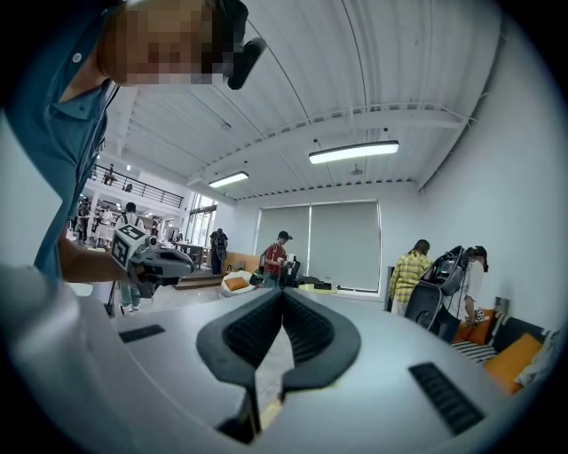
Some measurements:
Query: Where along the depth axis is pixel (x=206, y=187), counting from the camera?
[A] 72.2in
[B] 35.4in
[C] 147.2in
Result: C
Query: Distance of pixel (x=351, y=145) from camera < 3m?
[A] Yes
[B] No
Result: A
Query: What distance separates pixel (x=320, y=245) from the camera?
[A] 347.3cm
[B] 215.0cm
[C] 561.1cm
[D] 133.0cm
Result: A
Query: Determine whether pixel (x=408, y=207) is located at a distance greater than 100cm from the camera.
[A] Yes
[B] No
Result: A
